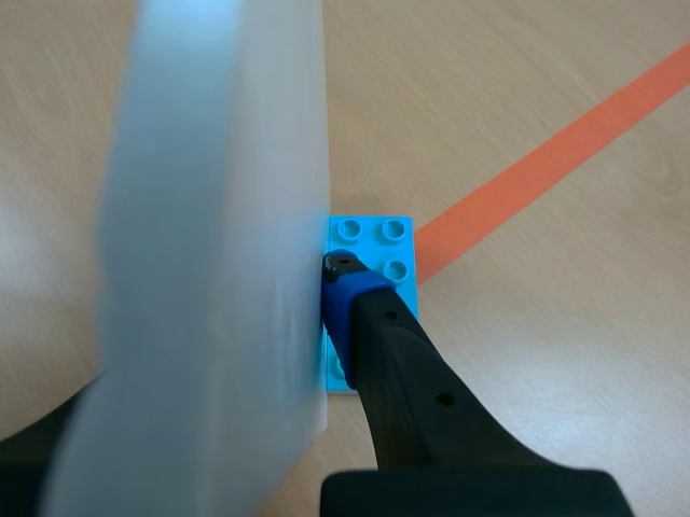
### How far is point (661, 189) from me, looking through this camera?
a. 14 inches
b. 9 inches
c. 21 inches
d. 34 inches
b.

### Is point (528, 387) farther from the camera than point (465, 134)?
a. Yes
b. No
b.

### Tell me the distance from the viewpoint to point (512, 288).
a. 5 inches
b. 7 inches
b.

